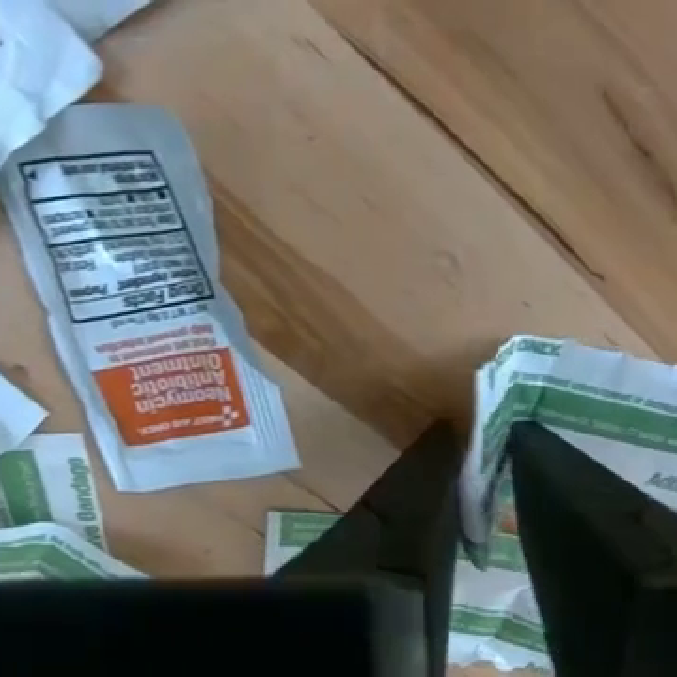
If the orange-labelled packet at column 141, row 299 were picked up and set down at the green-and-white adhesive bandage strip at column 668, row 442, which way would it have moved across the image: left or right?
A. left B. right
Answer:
B. right
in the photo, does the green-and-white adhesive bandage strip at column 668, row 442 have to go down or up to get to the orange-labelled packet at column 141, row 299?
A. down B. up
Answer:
B. up
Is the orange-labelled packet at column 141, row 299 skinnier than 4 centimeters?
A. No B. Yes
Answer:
B. Yes
